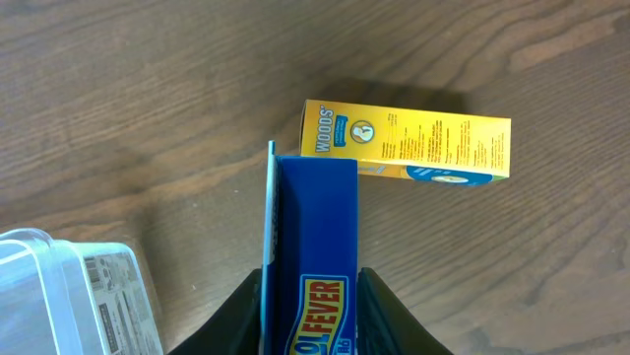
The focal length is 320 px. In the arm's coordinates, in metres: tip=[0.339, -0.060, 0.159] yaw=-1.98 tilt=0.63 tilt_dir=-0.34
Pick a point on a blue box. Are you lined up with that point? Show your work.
Blue box: at (311, 213)
Going straight down, the gripper lands at: (311, 293)
Offset right in the image ≈ 0.001 m
Offset up in the image ≈ 0.023 m
Image right, in the arm's axes = (cos(yaw), sin(yaw)) = (cos(-1.98), sin(-1.98)) = (-0.398, -0.917)
Image up, in the arm's axes = (-sin(yaw), cos(yaw)) = (0.917, -0.398)
Move = offset right · image right + offset up · image up = 0.001 · (-0.398, -0.917) + 0.023 · (0.917, -0.398) = (0.021, -0.010) m
Target = tip + move = (0.339, -0.060) + (0.021, -0.010) = (0.360, -0.070) m
Length of the move = √(0.021² + (-0.010)²) = 0.023 m
Lined up (within 0.02 m)? 0.023 ≥ 0.02, so no
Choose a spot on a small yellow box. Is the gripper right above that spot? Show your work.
Small yellow box: at (425, 146)
Going straight down, the gripper lands at: (311, 293)
Offset right in the image ≈ 0.070 m
Offset up in the image ≈ 0.078 m
Image right, in the arm's axes = (cos(yaw), sin(yaw)) = (cos(-1.98), sin(-1.98)) = (-0.398, -0.917)
Image up, in the arm's axes = (-sin(yaw), cos(yaw)) = (0.917, -0.398)
Move = offset right · image right + offset up · image up = 0.070 · (-0.398, -0.917) + 0.078 · (0.917, -0.398) = (0.044, -0.095) m
Target = tip + move = (0.339, -0.060) + (0.044, -0.095) = (0.383, -0.155) m
Length of the move = √(0.044² + (-0.095)²) = 0.105 m
Lined up (within 0.02 m)? 0.105 ≥ 0.02, so no
